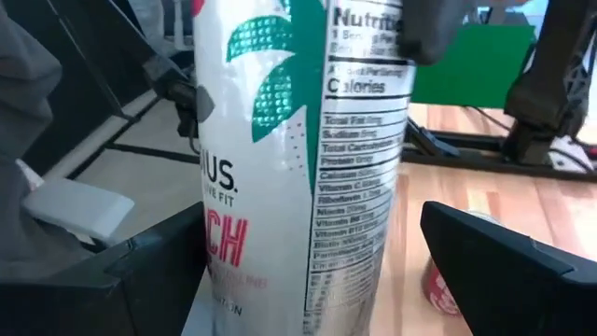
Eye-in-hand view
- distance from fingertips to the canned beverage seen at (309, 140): 51 mm
